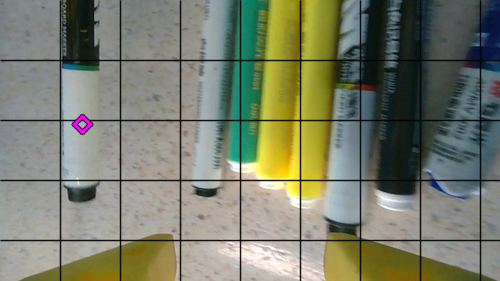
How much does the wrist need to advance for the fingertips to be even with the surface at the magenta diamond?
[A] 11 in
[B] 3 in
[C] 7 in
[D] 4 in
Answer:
[B]
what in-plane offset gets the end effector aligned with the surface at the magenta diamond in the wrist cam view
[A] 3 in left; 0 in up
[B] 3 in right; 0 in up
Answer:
[A]
